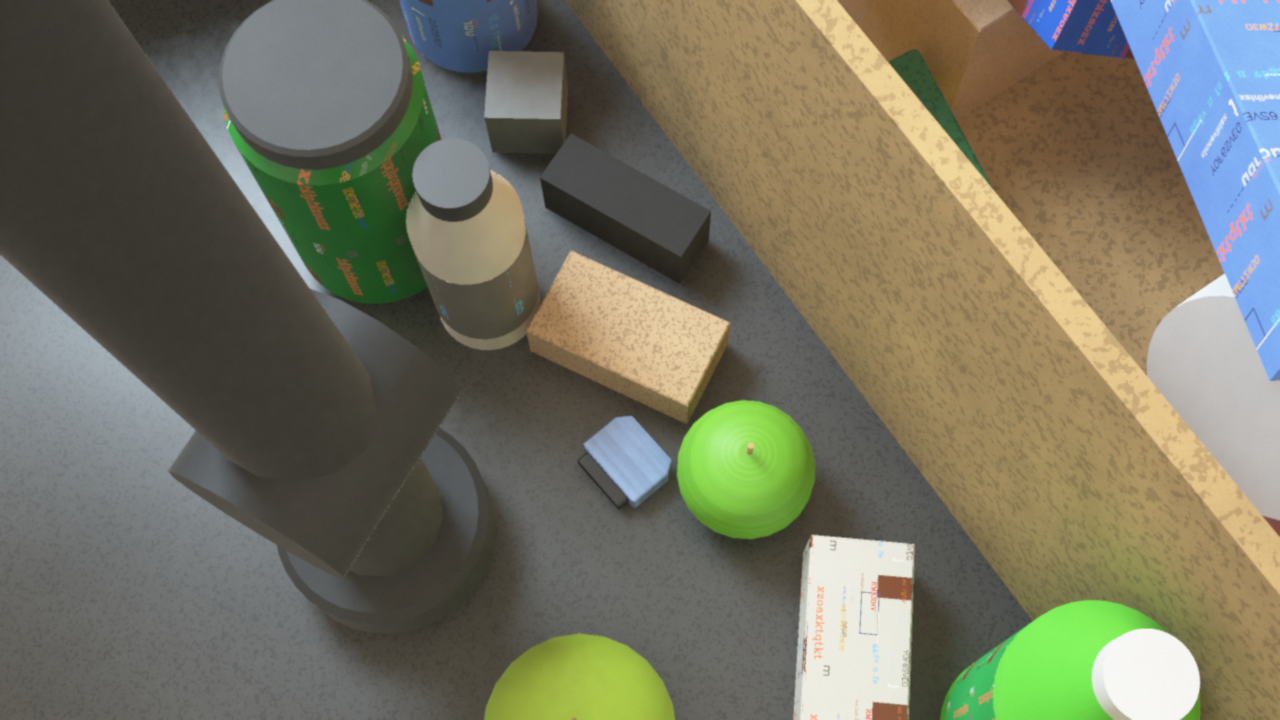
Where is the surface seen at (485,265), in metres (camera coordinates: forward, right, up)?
(0.615, -0.063, 0.039)

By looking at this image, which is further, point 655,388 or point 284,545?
point 655,388

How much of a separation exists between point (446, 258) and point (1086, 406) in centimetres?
26.1

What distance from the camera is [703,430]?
25.28 inches

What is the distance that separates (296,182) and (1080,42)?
0.326 metres

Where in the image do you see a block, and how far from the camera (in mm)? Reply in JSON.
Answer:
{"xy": [625, 208], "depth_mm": 692}

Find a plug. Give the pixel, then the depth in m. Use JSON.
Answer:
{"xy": [625, 462], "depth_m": 0.675}

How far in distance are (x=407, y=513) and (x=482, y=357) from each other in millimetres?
139

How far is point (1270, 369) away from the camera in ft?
1.534

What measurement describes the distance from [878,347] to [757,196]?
89 millimetres

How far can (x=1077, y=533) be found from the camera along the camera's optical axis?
55.7cm

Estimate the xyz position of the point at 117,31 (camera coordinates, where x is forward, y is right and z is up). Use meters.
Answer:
(0.307, -0.107, 0.067)

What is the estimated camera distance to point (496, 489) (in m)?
0.683

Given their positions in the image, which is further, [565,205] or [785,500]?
[565,205]

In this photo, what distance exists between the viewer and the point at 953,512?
2.210ft

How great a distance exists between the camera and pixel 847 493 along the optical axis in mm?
680

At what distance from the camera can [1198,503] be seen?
1.497ft

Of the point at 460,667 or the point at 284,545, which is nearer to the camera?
the point at 284,545

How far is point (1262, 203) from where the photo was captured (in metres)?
0.468
